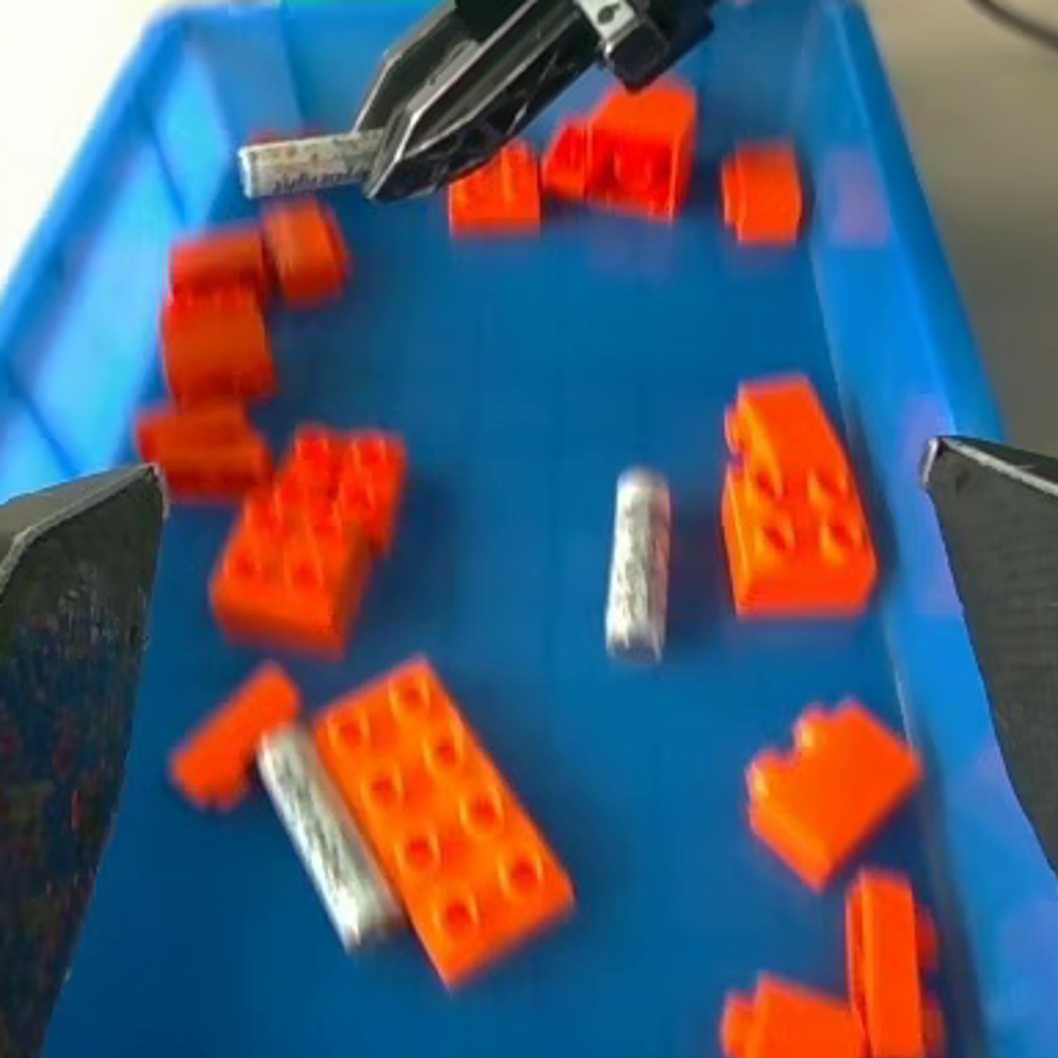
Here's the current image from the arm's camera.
Estimate depth: the battery @ <354, 891>. Tell me briefly.
Answer:
21.3 centimetres or so.
the orange brick @ <469, 866>, width
Answer in a sentence.
Answer:
It measures about 3.0 centimetres.
From where this photo was taken, how far away is the orange brick @ <469, 866>? Answer in a sentence.
Answer:
I'd estimate 21.6 centimetres.
need distance the battery @ <354, 891> to the orange brick @ <469, 866>
Tell me briefly.
Answer:
Roughly 2.3 centimetres in a straight line.
Can you estimate how long the orange brick @ <469, 866> is? Answer in a sentence.
Answer:
That's around 6.2 centimetres.
